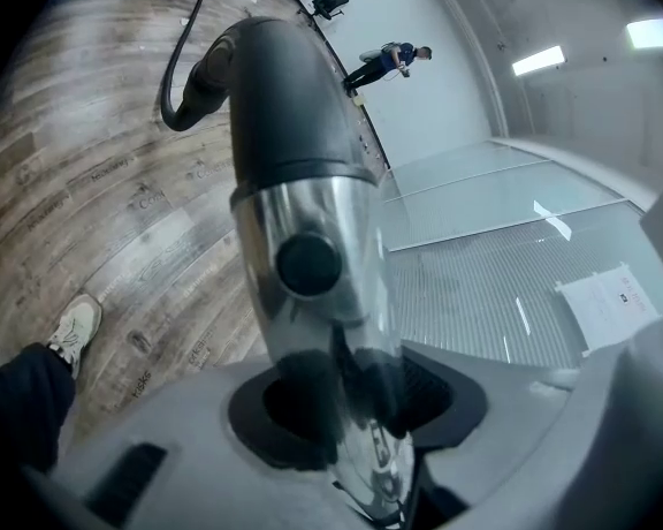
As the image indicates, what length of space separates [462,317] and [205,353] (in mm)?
1038

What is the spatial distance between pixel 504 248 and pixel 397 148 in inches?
151.74

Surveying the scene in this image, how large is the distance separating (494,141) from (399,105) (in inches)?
83.84

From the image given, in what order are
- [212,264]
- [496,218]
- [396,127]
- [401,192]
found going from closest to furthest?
[212,264] < [496,218] < [401,192] < [396,127]

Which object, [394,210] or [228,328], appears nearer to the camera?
[228,328]

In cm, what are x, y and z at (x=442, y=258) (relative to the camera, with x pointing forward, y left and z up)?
(92.3, -66.5, 3.6)

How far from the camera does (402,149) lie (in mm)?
3392

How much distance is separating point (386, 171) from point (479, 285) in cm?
378.2

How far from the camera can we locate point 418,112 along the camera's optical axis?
106.81 inches

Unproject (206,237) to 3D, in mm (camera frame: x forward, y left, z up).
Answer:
(630, 504, 105)

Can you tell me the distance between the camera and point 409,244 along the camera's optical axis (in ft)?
3.918

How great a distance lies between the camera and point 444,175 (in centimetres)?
186.4

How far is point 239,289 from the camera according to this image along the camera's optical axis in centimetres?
71.6

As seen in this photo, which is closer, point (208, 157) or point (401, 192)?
point (208, 157)

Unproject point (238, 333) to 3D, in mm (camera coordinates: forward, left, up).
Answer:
(671, 390, -285)

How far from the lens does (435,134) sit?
2.860 m

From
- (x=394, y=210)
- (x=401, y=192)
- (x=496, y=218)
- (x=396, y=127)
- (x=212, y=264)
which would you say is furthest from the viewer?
(x=396, y=127)

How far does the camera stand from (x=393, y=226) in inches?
60.08

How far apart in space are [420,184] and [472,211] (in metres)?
1.141

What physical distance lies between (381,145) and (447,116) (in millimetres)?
1635

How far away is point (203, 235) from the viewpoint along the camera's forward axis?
618 mm

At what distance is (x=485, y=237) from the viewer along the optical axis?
828 millimetres
